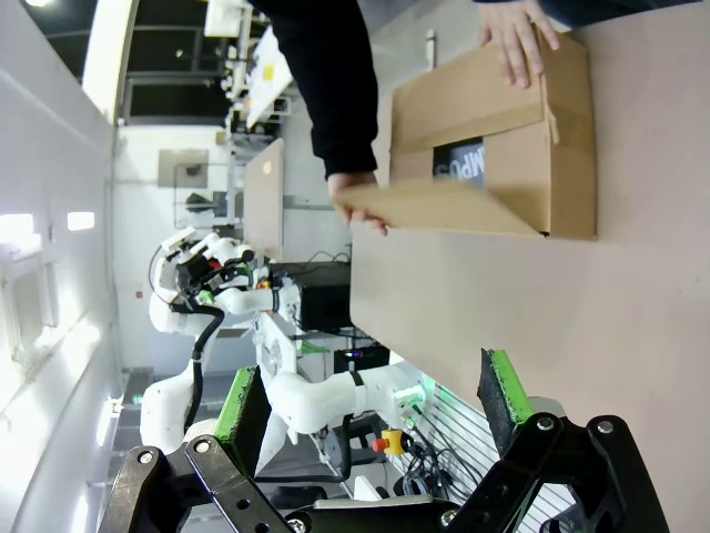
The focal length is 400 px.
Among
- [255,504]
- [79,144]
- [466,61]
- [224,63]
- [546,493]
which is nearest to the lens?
[255,504]

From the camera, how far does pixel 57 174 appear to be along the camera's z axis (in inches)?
108.79

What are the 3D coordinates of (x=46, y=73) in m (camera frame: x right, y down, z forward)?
(-2.469, -1.593, 2.240)

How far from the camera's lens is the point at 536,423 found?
9.4 centimetres

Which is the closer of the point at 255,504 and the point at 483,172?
the point at 255,504

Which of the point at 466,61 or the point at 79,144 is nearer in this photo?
the point at 466,61

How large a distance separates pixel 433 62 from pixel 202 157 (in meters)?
3.88

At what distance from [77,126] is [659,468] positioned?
14.936 ft

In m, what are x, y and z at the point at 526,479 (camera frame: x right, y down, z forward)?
(0.038, 0.046, 0.077)

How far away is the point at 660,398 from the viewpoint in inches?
13.49

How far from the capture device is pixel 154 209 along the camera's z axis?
4.86 metres

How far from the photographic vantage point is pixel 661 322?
1.148 feet

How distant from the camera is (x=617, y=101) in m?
0.38

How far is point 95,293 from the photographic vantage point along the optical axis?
398.3 centimetres

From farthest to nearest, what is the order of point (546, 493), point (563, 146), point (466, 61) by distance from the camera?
point (546, 493) > point (466, 61) > point (563, 146)

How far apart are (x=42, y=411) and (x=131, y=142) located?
3660mm

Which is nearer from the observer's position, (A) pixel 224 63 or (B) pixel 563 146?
(B) pixel 563 146

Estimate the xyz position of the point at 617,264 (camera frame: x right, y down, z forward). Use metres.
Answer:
(0.307, -0.011, 0.408)

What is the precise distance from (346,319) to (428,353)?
127.4 cm

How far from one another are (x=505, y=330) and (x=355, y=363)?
164.0cm

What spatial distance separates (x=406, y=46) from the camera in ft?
7.29

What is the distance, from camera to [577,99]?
15.75 inches

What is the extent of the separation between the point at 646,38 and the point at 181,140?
17.775 feet
